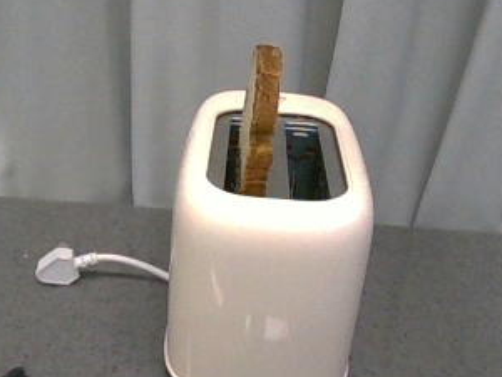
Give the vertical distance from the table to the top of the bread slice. 237 mm
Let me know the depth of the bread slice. 384 mm
